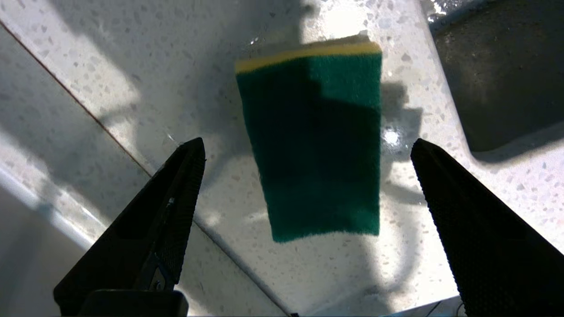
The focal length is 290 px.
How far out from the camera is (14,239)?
108 mm

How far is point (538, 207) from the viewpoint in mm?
163

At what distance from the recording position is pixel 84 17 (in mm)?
118

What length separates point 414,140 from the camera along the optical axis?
0.143 meters

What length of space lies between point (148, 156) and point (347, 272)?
0.142 metres

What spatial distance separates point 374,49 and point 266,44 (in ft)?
0.149

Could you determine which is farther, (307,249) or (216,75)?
(307,249)

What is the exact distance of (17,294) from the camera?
10.4 centimetres

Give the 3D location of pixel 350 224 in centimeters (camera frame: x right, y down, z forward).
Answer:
(3.6, 3.4, 15.3)

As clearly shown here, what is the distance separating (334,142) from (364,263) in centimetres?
9.9

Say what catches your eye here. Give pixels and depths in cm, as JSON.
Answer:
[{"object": "sponge", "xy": [314, 144], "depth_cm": 13.0}]

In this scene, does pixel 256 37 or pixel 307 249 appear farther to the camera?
pixel 307 249

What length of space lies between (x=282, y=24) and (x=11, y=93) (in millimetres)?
113

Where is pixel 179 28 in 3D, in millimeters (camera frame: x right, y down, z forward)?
(-42, -53, 120)

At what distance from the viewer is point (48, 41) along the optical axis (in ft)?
0.407

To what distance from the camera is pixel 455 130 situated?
0.141 m

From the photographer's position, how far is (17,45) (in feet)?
0.416
